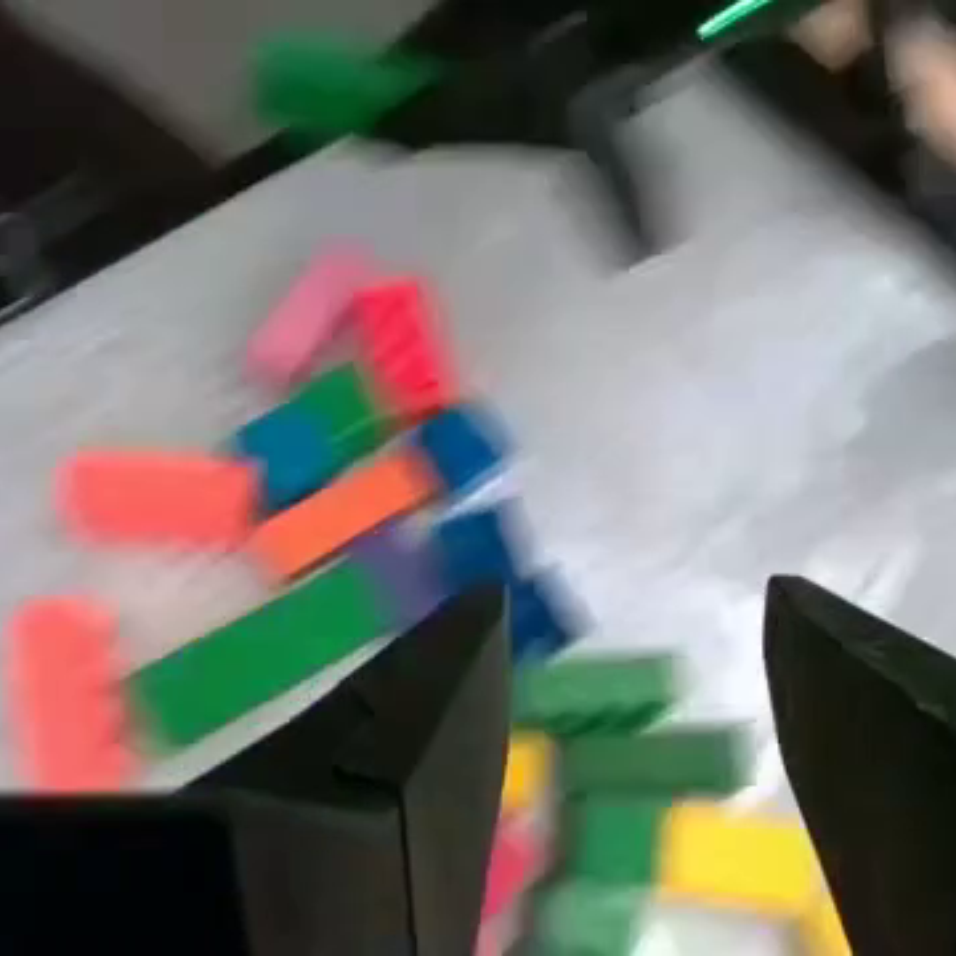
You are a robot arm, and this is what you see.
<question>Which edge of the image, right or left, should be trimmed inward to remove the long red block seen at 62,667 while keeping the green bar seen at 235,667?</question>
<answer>left</answer>
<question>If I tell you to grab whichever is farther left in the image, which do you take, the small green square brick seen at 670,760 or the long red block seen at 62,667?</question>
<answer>the long red block</answer>
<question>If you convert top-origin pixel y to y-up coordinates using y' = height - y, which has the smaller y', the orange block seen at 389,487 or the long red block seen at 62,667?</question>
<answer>the long red block</answer>
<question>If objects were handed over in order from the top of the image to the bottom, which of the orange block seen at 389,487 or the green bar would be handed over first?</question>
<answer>the orange block</answer>
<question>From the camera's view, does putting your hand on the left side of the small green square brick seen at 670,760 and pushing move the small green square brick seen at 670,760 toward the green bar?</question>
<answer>no</answer>
